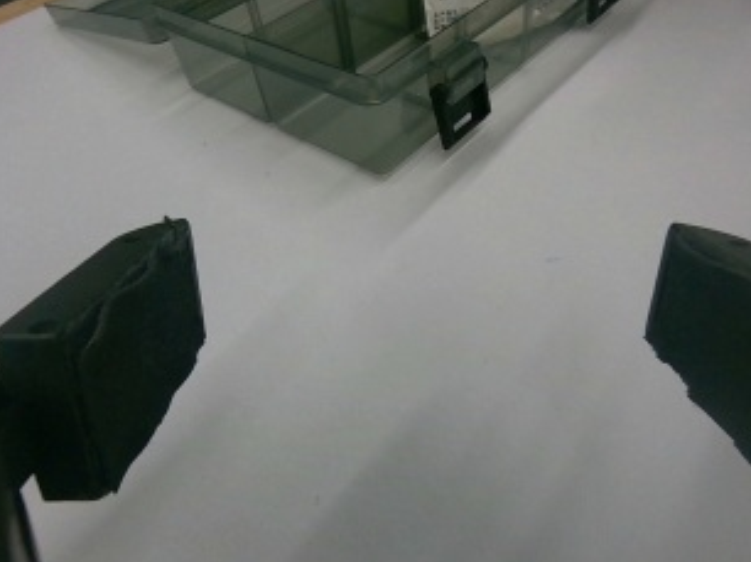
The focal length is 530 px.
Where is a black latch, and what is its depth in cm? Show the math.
Pixel: (457, 84)
Opposite edges: (457, 51), (462, 136)
Apparent span = sqrt((462 - 457)^2 + (136 - 51)^2) = 85 px
Real span ≈ 3.1 cm
Distance from the camera = focal length * real span / apparent span = 530 * 3.1 / 85 = 19.3 cm
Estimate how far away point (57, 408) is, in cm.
6.6
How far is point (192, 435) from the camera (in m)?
0.139
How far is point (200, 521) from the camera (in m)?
0.124
